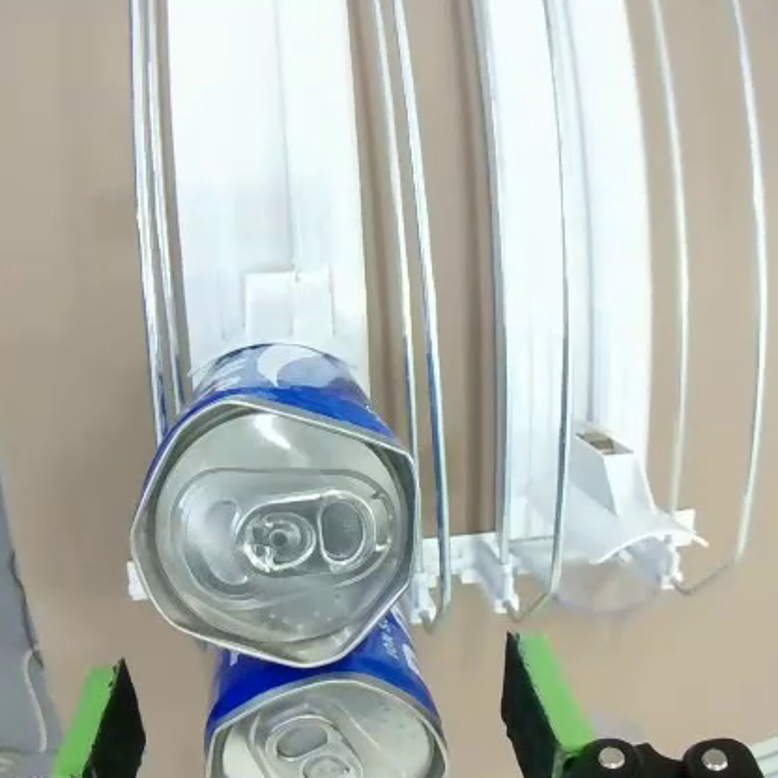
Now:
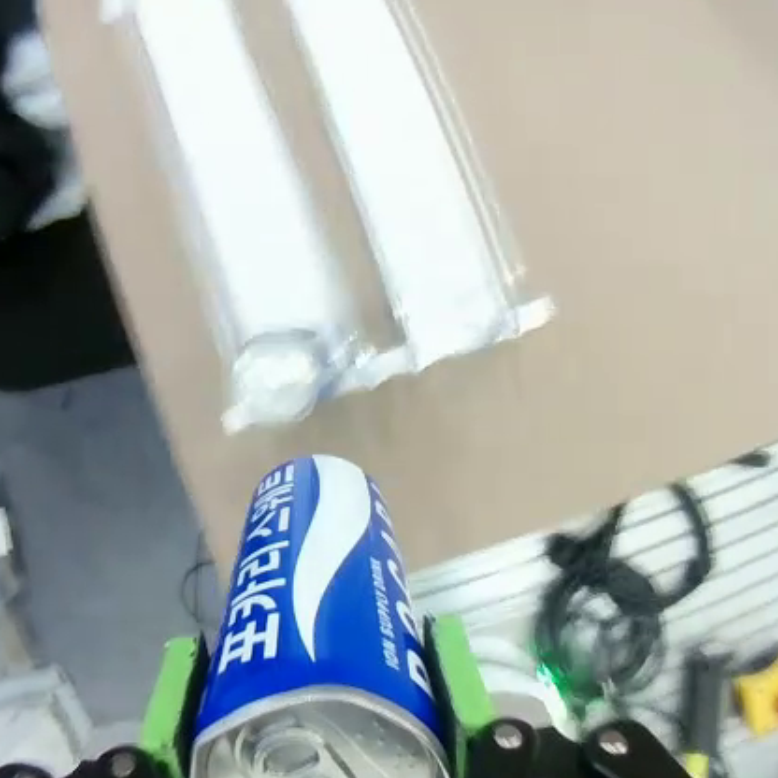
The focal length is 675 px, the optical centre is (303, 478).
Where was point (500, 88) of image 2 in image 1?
[743, 150]
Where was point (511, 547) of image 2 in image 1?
hidden
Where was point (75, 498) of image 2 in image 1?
out of view
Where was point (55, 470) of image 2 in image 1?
out of view
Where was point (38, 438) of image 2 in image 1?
out of view
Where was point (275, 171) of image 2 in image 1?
[338, 143]
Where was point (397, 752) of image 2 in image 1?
moved
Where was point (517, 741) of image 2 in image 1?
on the gripper
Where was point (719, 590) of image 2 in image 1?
out of view
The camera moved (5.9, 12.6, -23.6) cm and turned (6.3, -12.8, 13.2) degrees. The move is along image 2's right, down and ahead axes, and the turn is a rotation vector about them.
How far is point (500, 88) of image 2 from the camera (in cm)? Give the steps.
Same point in image 1: (743, 150)
Lens distortion: too large to triangulate
Depth: about 43.9 cm
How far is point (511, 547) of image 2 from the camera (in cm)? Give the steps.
Same point in image 1: hidden, so can't triangulate
Depth: about 63.7 cm
